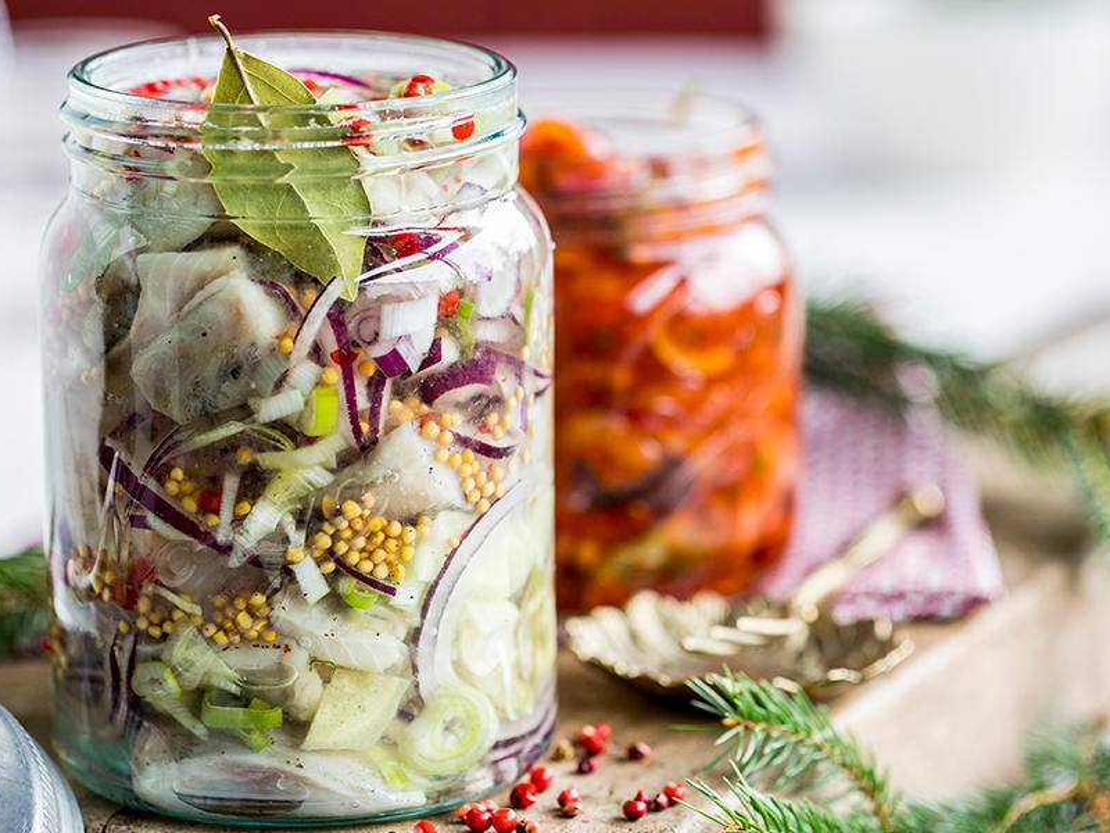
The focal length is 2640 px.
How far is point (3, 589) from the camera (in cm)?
60.5
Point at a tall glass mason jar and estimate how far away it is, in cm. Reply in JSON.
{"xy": [296, 432], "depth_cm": 49.9}
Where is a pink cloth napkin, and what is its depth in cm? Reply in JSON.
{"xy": [869, 489], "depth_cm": 71.3}
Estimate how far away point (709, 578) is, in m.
0.644
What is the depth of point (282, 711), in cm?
51.1
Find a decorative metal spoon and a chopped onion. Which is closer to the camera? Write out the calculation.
Decorative metal spoon: pixel (758, 625), depth ≈ 60.8 cm
Chopped onion: pixel (447, 585), depth ≈ 51.8 cm
Compare the depths: 51.8 < 60.8
Closer to the camera: chopped onion
